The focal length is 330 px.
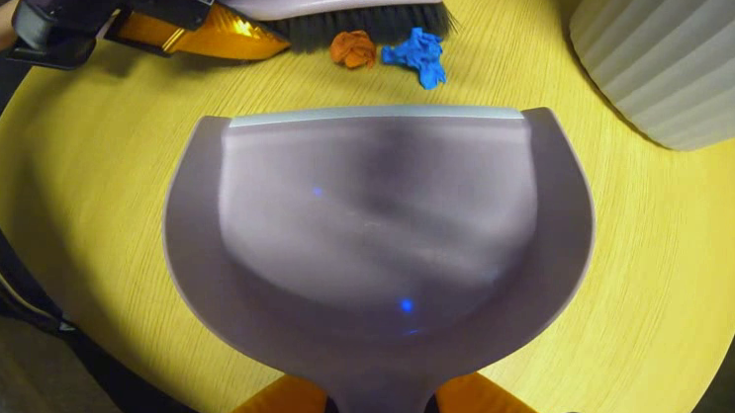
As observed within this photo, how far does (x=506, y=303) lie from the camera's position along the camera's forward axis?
140 millimetres

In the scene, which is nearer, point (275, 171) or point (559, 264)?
point (559, 264)

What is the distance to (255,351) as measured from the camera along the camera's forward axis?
11.3 cm

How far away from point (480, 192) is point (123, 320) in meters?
0.295

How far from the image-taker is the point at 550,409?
156mm

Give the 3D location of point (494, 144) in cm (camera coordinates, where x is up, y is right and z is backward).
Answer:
(4.1, 7.3, -17.0)

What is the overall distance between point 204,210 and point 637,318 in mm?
315

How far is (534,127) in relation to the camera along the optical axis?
166 millimetres

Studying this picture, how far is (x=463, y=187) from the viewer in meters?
0.169

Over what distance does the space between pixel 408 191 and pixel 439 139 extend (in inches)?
1.51

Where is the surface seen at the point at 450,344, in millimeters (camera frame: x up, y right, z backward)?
(-73, 39, -132)

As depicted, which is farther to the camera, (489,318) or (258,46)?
(258,46)

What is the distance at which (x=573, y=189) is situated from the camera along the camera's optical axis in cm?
13.8

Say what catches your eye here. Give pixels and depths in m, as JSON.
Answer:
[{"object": "orange wad", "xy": [353, 48], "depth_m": 0.207}, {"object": "dustpan", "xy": [379, 228], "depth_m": 0.170}]

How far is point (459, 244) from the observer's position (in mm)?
164

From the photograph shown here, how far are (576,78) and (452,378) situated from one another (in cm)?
27.1

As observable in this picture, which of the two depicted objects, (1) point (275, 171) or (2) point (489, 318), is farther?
(1) point (275, 171)

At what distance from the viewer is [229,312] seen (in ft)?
0.430
